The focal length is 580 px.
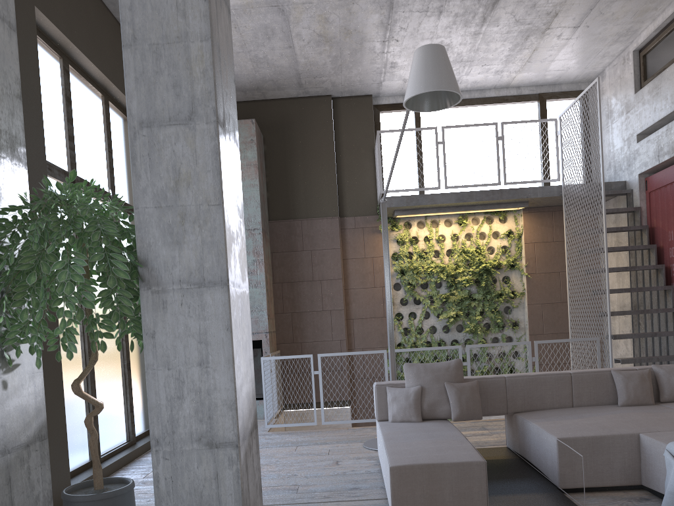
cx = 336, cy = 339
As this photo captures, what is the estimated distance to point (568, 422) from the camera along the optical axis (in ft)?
15.8

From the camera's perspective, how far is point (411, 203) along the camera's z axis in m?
8.71

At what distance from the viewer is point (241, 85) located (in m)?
8.86

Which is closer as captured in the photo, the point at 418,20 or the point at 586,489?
the point at 586,489

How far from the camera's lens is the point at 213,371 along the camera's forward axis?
2596 millimetres

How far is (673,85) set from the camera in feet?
23.9

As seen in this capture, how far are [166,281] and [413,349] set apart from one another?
5281 millimetres

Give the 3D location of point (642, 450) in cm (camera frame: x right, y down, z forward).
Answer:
(227, 82, 429)

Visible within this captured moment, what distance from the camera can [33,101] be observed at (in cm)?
483

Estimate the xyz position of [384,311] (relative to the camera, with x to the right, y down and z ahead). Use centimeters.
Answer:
(80, -48, 963)

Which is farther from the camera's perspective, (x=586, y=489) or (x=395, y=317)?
(x=395, y=317)

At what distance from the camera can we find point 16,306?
2417 mm

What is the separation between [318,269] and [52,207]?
274 inches

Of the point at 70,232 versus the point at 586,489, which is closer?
the point at 70,232

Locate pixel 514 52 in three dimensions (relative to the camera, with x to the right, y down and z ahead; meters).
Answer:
(2.55, -4.14, 8.31)

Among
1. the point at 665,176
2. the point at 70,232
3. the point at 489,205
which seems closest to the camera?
the point at 70,232

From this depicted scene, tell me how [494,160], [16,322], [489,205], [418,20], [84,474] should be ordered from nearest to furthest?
[16,322] < [84,474] < [418,20] < [489,205] < [494,160]

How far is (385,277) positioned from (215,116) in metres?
4.00

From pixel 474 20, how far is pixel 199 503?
7.14 m

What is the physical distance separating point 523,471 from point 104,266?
3.80 m

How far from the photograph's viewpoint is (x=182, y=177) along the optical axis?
2.57m

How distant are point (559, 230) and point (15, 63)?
329 inches

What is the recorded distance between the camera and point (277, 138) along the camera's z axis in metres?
9.47
